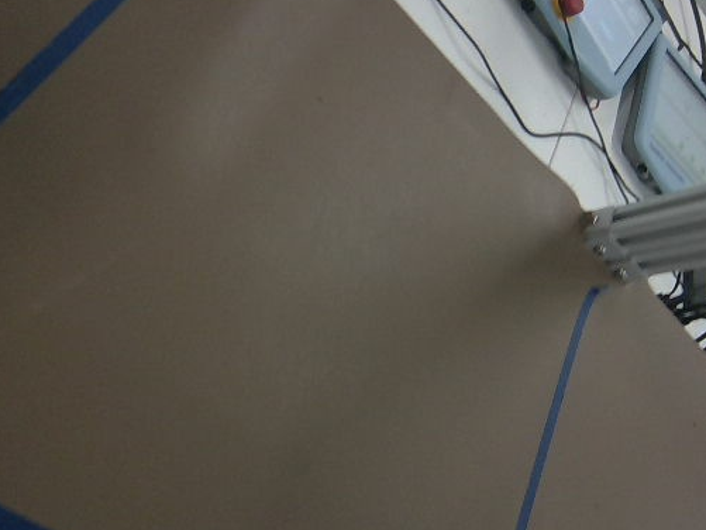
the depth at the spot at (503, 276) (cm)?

~47.6 centimeters

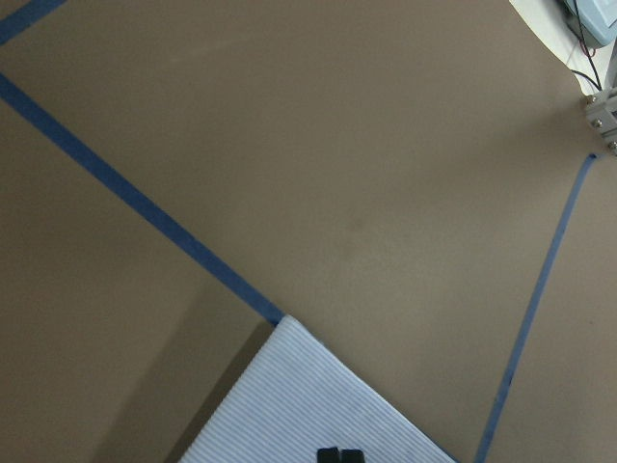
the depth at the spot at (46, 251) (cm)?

~22.4 centimeters

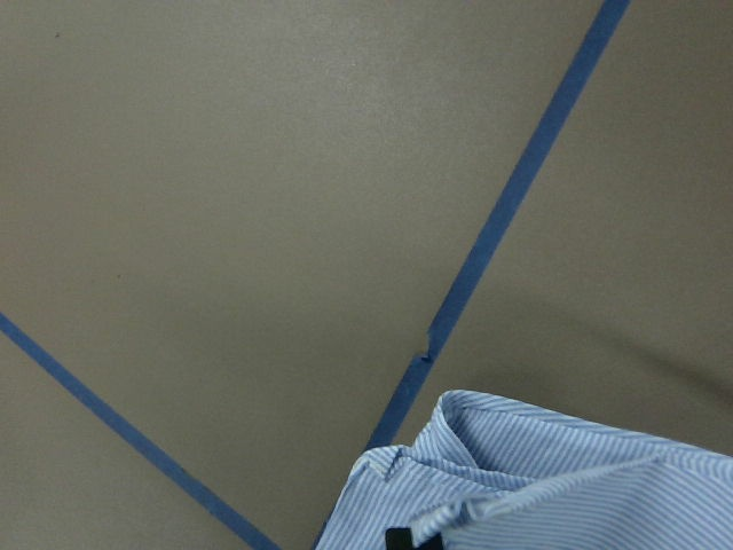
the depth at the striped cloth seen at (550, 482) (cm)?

~18.7 centimeters

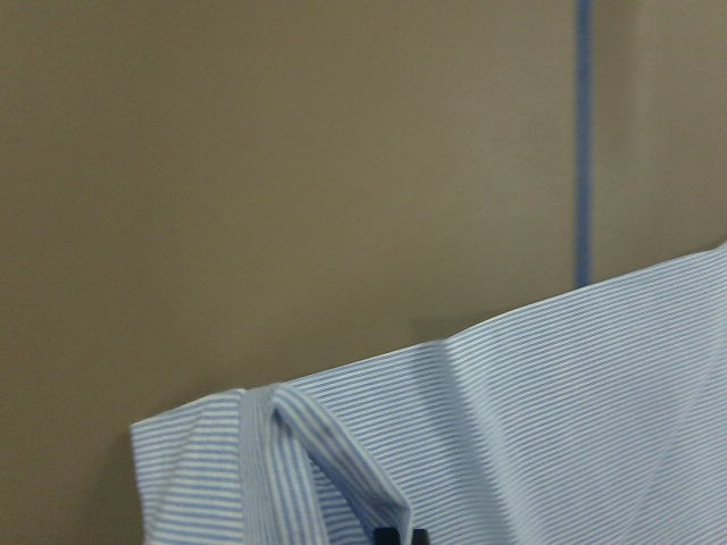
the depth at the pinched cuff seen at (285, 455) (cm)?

~21.2 centimeters

